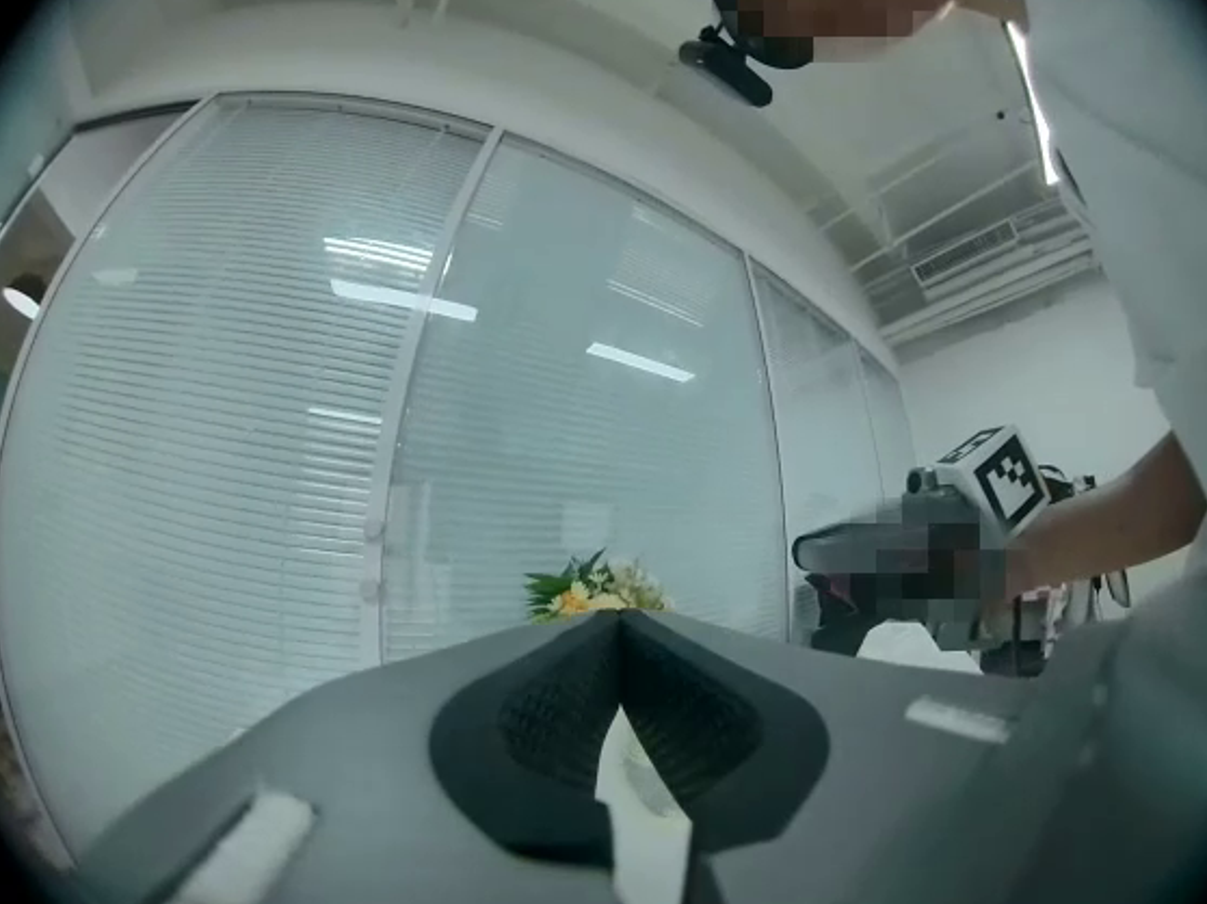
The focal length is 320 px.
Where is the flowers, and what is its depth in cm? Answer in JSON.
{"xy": [593, 587], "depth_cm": 48.1}
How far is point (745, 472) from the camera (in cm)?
92.7
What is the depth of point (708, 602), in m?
0.758
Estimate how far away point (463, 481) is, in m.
0.550
